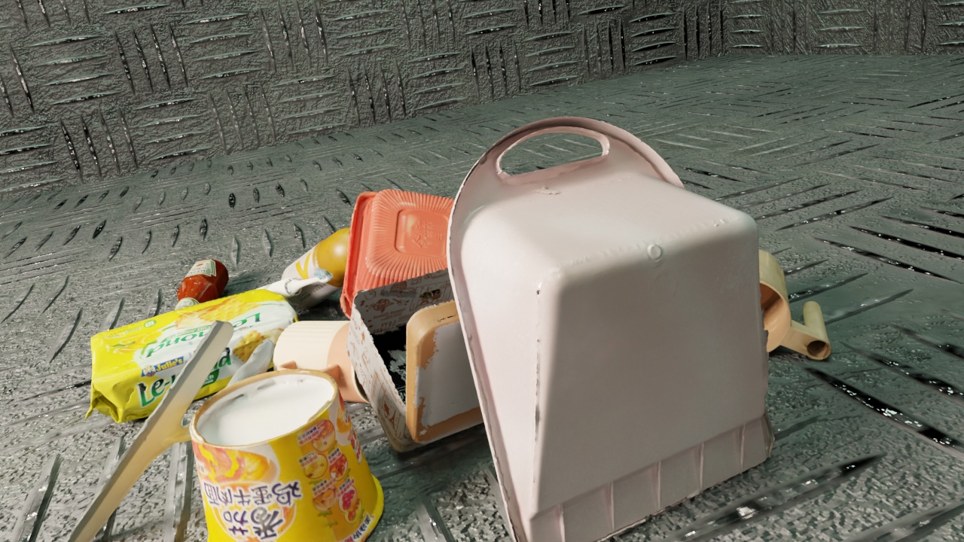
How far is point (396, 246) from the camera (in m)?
0.77
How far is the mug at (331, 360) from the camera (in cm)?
69.9
